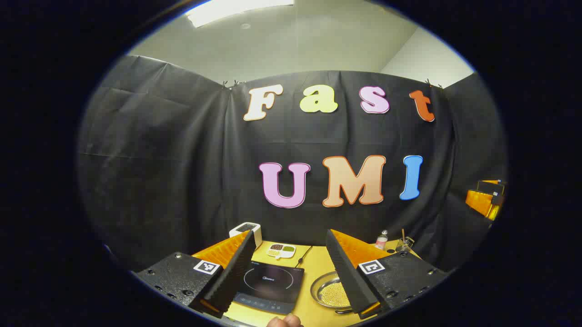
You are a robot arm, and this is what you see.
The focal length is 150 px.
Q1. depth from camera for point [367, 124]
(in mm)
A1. 699mm

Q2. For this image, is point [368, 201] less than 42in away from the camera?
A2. yes

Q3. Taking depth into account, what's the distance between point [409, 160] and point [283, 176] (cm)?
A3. 76.0cm

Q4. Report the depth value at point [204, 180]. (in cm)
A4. 82.1cm

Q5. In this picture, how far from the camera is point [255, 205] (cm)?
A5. 87.2cm

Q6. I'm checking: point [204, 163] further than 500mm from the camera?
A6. yes

